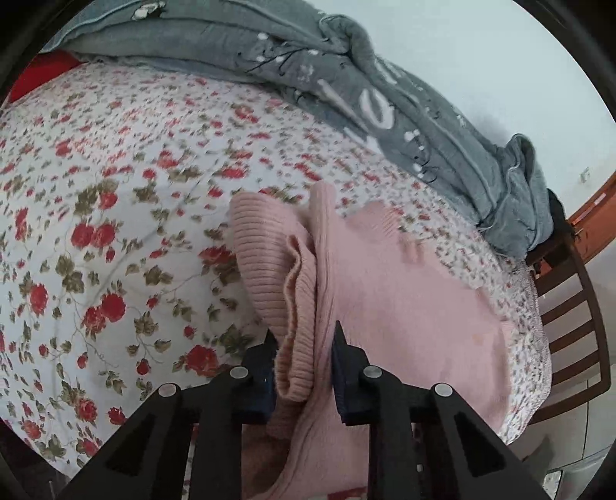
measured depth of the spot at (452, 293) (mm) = 245
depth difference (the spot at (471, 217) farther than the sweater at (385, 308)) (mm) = 370
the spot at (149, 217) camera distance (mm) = 153
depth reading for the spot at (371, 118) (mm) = 387
